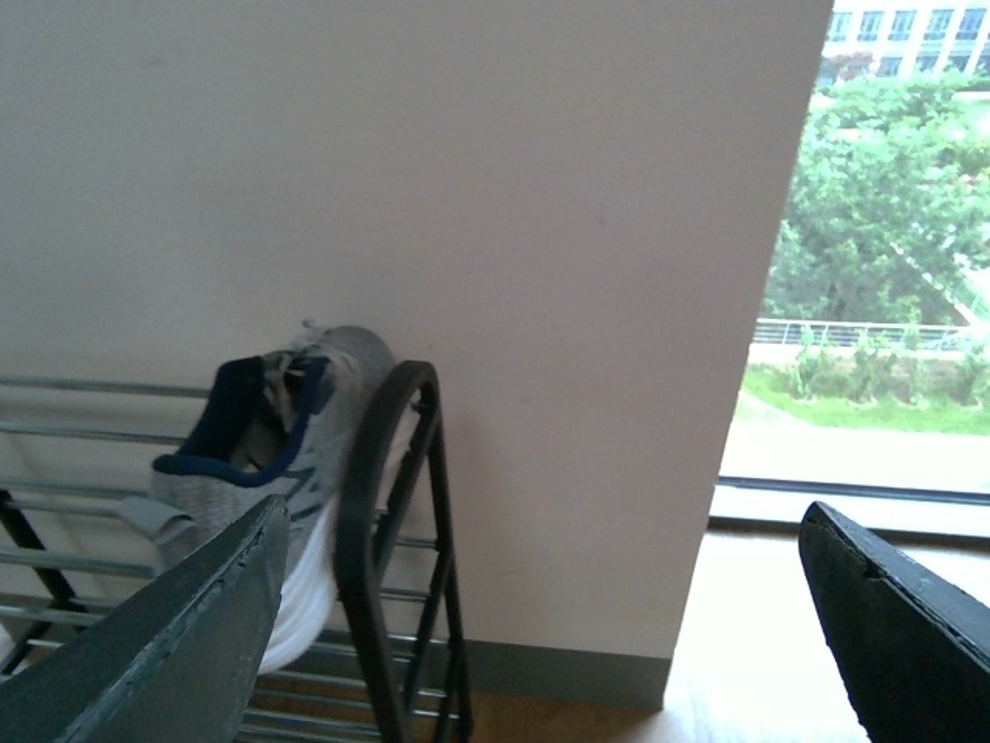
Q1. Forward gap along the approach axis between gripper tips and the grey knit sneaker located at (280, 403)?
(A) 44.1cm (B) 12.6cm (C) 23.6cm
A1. C

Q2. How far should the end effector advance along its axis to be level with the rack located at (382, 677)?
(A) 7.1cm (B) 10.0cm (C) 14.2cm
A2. C

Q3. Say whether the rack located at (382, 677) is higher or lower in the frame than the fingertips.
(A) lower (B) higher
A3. A

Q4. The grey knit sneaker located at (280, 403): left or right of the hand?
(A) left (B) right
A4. A

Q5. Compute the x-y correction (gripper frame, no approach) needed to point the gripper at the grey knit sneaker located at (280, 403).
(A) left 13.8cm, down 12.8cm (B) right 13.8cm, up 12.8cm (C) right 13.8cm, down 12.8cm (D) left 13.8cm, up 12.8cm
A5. A

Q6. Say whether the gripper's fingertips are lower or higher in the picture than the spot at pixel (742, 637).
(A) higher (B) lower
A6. A

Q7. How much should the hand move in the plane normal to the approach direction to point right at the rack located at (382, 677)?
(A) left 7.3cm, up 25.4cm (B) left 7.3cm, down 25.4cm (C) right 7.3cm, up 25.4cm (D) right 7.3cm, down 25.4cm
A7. B

